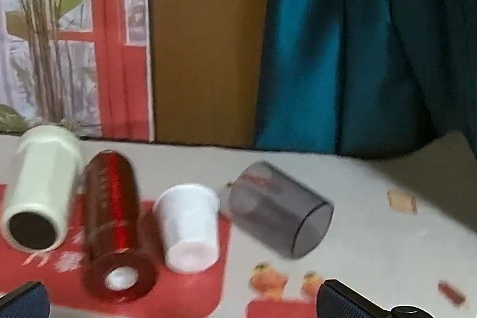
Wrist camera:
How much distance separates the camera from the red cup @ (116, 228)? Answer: Approximately 14.2 inches
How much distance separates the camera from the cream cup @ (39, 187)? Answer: Approximately 15.5 inches
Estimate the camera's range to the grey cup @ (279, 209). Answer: Approximately 16.0 inches
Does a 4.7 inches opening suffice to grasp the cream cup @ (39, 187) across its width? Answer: Yes
